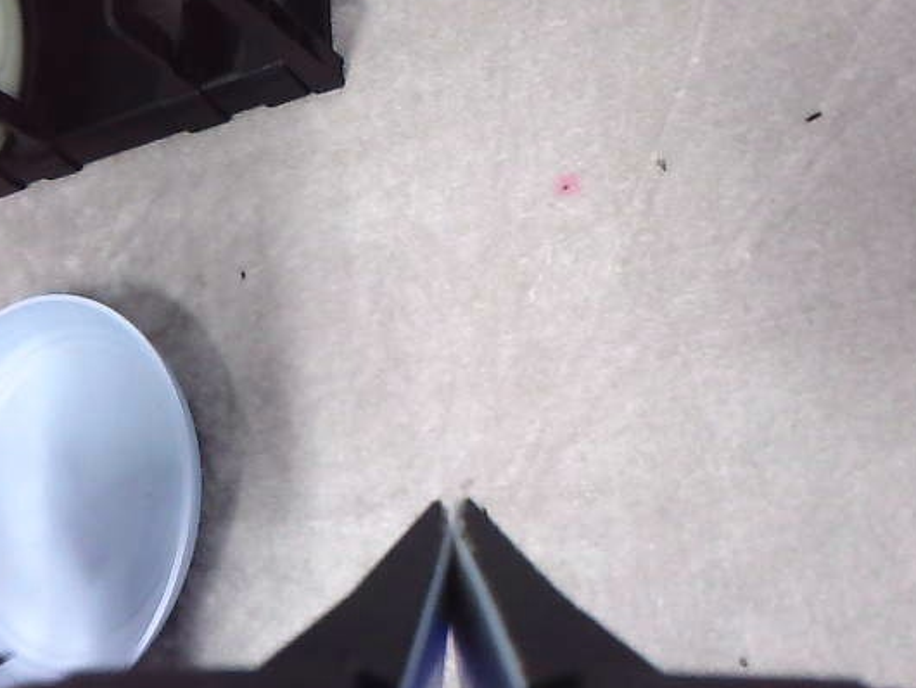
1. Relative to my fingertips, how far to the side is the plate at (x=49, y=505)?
Left 20.9 cm
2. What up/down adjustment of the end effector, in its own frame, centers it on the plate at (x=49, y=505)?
Down 13.9 cm
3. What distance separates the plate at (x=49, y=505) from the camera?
~40.3 cm
